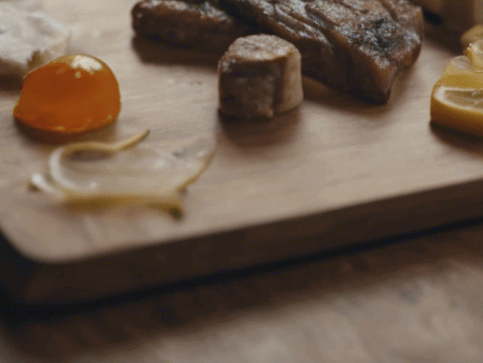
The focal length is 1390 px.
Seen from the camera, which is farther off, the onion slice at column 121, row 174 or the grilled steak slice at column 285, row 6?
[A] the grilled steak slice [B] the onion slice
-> A
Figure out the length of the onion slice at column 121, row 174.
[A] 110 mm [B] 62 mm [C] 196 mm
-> B
